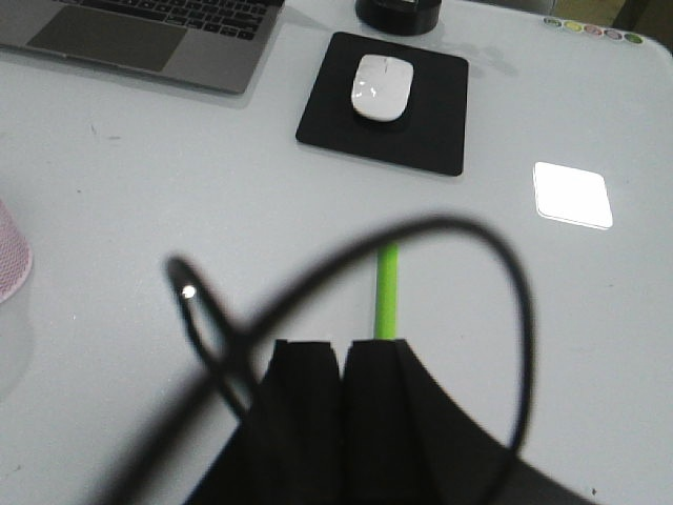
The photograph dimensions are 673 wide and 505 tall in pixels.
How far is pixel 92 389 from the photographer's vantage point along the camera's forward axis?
0.327 meters

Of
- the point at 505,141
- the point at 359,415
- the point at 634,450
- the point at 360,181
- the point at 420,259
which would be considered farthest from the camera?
the point at 505,141

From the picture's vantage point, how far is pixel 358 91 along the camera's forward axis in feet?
1.706

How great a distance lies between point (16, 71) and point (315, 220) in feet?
1.088

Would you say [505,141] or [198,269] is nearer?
[198,269]

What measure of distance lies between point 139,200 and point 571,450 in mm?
367

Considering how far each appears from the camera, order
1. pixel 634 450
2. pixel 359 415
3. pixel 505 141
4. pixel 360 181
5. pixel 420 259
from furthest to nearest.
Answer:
1. pixel 505 141
2. pixel 360 181
3. pixel 420 259
4. pixel 634 450
5. pixel 359 415

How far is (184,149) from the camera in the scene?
1.531ft

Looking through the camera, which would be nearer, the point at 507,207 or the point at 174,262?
the point at 174,262

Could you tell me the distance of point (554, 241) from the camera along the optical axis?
455mm

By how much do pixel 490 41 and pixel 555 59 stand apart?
8.2 centimetres

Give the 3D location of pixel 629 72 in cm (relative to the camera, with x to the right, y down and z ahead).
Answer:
(36.5, -20.7, 64.4)

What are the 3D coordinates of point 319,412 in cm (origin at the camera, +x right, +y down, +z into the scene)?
(-0.2, 3.0, 9.0)

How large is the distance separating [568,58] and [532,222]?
0.982 ft

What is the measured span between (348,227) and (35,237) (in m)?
0.240

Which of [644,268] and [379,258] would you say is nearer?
[379,258]

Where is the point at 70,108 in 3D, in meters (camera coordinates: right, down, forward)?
(-0.241, -0.121, 0.480)

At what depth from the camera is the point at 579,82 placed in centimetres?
61.6

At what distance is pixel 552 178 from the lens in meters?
0.505

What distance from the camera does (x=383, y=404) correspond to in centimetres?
9.3

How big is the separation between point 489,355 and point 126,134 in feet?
1.182

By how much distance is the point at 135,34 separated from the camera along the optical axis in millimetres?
548

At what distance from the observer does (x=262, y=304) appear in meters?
0.379
